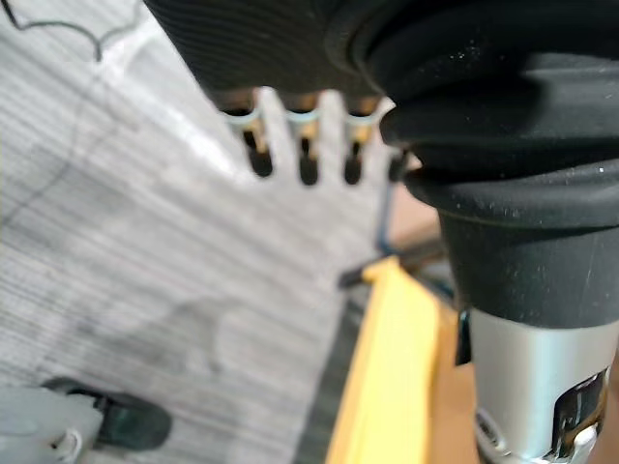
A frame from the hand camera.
**whats closer to the camera the surface at column 488, row 268 or the surface at column 17, row 130
[A] the surface at column 17, row 130
[B] the surface at column 488, row 268**
[B] the surface at column 488, row 268

**What is the range offset of the surface at column 204, row 379 behind the surface at column 40, row 387?
[A] 1.3 in
[B] 3.2 in
[C] 4.9 in
[D] 2.0 in**
[C] 4.9 in

**From where this photo was taken, how far away is the surface at column 440, row 143?
[A] 2.4 in
[B] 3.8 in**
[A] 2.4 in

**Please compute the straight-line distance between the surface at column 17, row 130 and the surface at column 204, row 379.
[A] 5.9 in
[B] 11.0 in
[C] 20.4 in**
[C] 20.4 in

